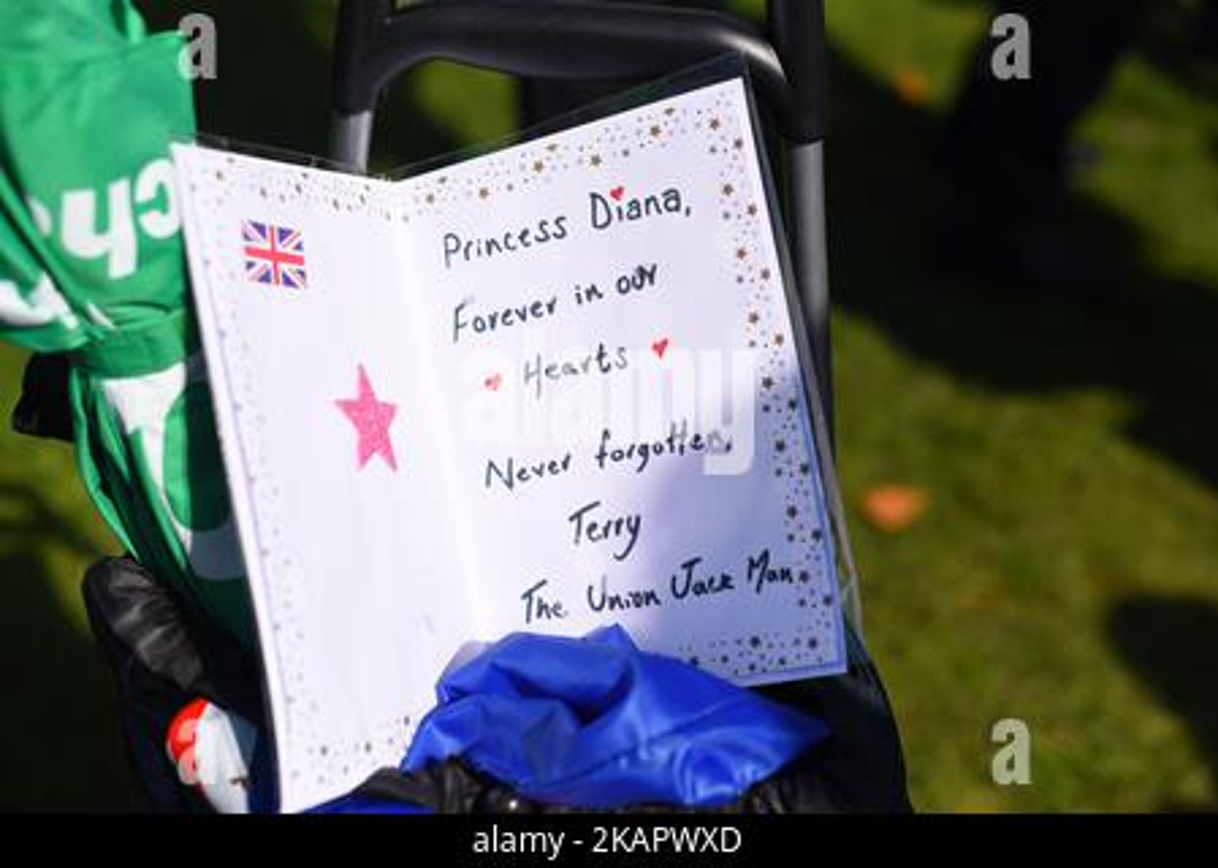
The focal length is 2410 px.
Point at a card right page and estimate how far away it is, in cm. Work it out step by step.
Location: (627, 389)
Edge pixels: (557, 134), (714, 671)
Size in the image = sqrt((714 - 557)^2 + (671 - 134)^2) = 559 px
Actual size: about 26.8 cm
Depth = focal length * actual size / size in the image = 2410 * 26.8 / 559 = 115.5 cm
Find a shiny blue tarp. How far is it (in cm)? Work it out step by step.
Location: (609, 725)
Edge pixels: (429, 714), (815, 741)
Size in the image = sqrt((815 - 429)^2 + (741 - 714)^2) = 387 px
Actual size: about 17.4 cm
Depth = focal length * actual size / size in the image = 2410 * 17.4 / 387 = 108.4 cm
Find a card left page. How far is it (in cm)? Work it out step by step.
Location: (326, 457)
Edge pixels: (278, 164), (364, 777)
Size in the image = sqrt((364 - 278)^2 + (777 - 164)^2) = 619 px
Actual size: about 28.0 cm
Depth = focal length * actual size / size in the image = 2410 * 28.0 / 619 = 109.0 cm
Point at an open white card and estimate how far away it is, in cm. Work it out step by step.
Location: (511, 416)
Edge pixels: (234, 492), (793, 340)
Size in the image = sqrt((793 - 234)^2 + (492 - 340)^2) = 579 px
Actual size: about 27.6 cm
Depth = focal length * actual size / size in the image = 2410 * 27.6 / 579 = 114.9 cm
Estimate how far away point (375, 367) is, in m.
1.128
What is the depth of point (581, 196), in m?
1.155
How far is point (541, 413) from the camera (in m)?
1.155
